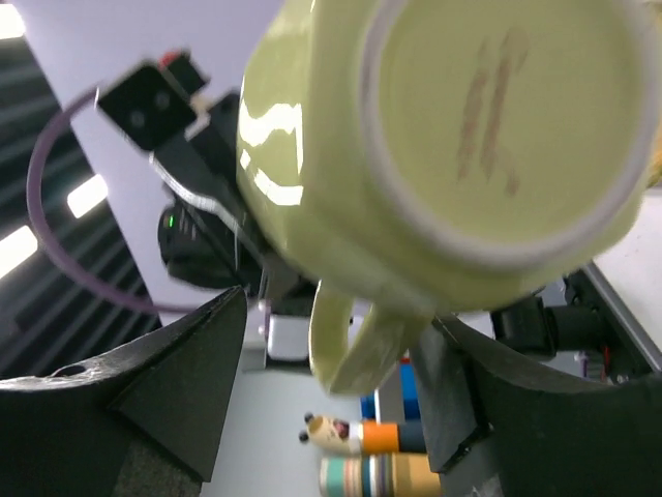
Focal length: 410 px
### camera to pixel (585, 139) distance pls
2.5 inches

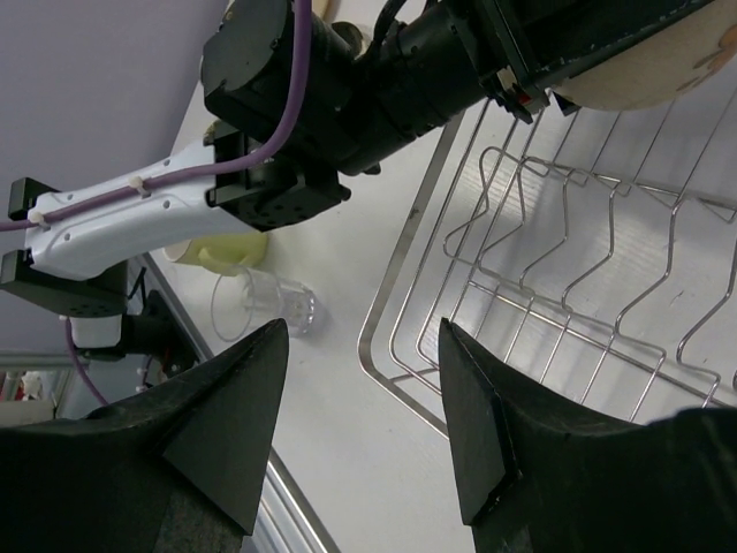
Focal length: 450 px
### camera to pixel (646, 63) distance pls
8.3 inches

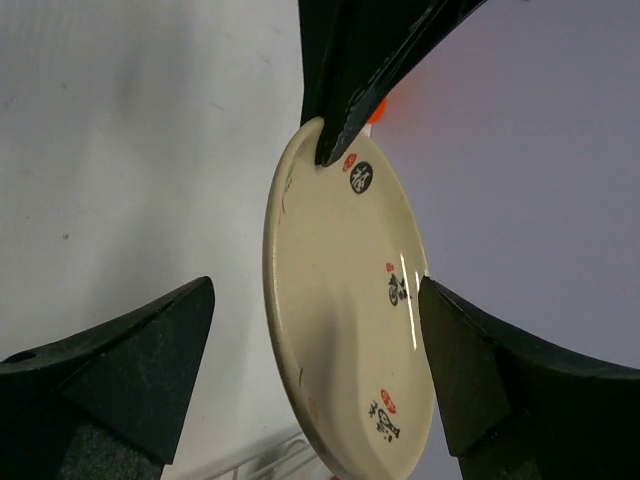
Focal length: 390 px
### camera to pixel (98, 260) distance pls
10.0 inches

